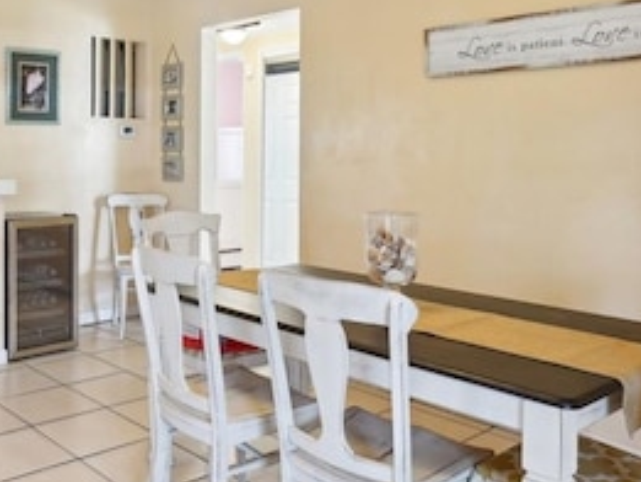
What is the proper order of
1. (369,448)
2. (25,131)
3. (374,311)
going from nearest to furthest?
(374,311)
(369,448)
(25,131)

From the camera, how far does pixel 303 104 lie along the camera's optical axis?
4097 mm

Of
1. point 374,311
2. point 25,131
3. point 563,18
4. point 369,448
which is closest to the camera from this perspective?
point 374,311

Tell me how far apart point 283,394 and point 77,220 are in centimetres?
271

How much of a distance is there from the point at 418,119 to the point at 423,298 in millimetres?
1306

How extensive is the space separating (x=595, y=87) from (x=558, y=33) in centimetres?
27

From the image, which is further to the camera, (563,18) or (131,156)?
(131,156)

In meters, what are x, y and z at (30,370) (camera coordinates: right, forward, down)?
(-1.61, 3.81, 0.73)

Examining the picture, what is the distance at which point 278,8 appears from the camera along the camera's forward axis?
13.7ft

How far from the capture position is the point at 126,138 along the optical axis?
498 cm

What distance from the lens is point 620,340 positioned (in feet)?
7.29

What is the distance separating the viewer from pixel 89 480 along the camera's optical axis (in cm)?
266

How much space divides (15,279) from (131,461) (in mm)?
1567

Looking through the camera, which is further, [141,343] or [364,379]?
[141,343]

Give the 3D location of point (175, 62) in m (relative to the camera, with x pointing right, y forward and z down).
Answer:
(-1.02, 4.90, -1.26)

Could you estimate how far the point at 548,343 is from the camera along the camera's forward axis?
2.16 meters

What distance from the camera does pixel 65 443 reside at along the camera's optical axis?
295cm

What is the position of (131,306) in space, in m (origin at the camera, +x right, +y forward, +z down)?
(-1.38, 5.11, 0.48)

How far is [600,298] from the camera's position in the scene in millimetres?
3236

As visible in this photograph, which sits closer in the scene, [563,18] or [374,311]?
[374,311]

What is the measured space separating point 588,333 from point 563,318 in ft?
0.60

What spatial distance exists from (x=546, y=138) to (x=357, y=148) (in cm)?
96

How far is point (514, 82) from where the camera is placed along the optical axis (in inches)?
132
